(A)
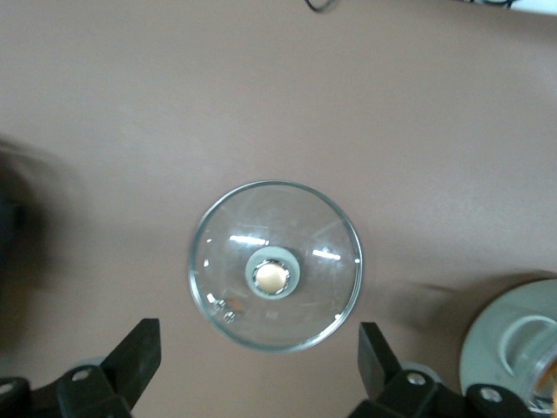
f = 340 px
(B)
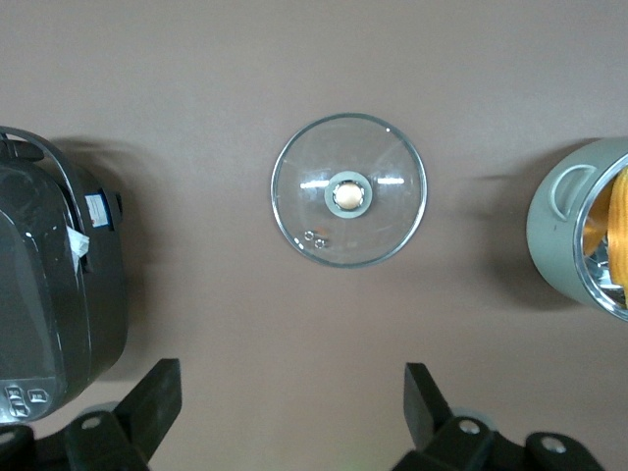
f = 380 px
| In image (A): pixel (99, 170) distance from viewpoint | 47.4 centimeters |
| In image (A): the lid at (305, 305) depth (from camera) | 47.0 centimeters |
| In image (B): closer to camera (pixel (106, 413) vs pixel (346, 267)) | pixel (106, 413) |
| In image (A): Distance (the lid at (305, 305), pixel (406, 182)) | 21.9 centimeters |
